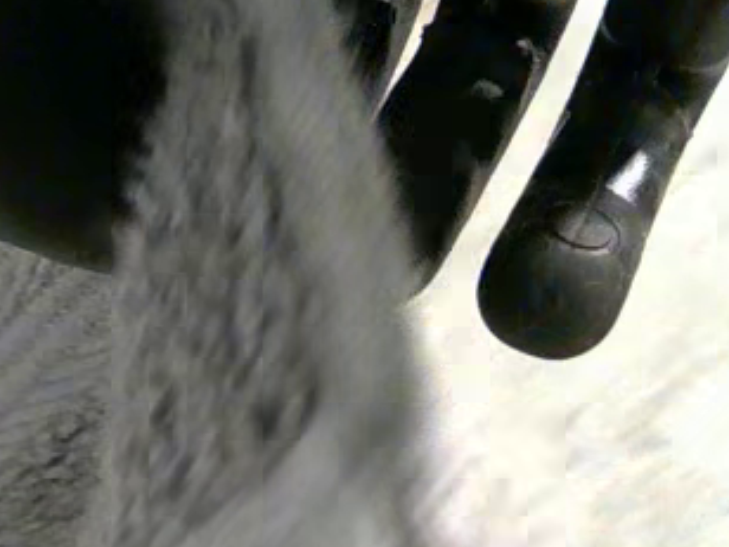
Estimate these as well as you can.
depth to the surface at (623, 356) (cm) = 57.0
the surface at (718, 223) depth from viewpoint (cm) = 60.8
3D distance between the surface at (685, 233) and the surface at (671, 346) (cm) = 7.5
